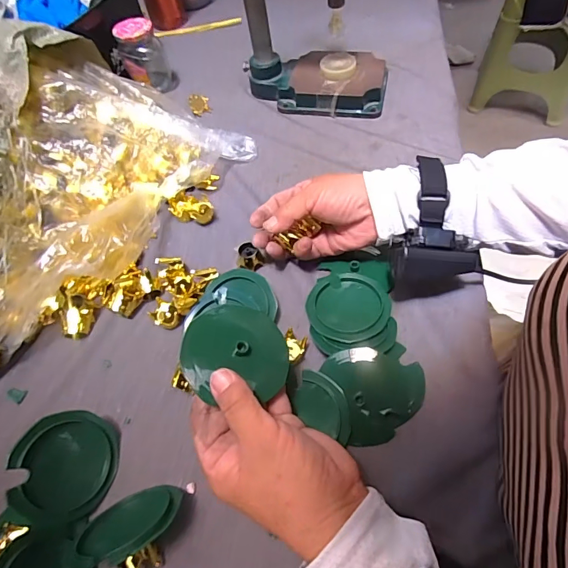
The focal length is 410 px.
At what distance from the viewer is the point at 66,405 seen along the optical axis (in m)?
0.381

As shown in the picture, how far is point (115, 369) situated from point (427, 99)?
0.537 m

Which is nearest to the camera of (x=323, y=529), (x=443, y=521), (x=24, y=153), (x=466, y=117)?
(x=323, y=529)

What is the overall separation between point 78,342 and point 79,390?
0.162ft

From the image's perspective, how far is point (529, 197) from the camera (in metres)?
0.322

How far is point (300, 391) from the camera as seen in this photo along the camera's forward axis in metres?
0.342

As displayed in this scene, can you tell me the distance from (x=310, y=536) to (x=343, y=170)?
406 millimetres

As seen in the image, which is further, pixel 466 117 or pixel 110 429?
pixel 466 117

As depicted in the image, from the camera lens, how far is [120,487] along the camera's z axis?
0.336 metres

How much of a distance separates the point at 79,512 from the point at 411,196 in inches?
14.24

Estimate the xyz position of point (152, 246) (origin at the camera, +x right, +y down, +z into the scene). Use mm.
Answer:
(-150, -44, 475)

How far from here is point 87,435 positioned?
338 mm

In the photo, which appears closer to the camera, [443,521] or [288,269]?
[443,521]

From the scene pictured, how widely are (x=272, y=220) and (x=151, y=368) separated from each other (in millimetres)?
181

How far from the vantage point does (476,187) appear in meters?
0.334

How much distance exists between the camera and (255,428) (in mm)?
247

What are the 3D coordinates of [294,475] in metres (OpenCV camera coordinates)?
(0.006, 0.108, 0.233)

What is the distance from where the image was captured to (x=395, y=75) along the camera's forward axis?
61.7 cm

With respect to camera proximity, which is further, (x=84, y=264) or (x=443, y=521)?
(x=84, y=264)

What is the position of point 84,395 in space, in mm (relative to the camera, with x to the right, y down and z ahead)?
(-181, 100, 385)

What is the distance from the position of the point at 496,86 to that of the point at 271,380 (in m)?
1.803

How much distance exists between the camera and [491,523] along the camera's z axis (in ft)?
0.937

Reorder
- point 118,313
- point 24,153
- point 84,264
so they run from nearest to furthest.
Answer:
1. point 84,264
2. point 118,313
3. point 24,153
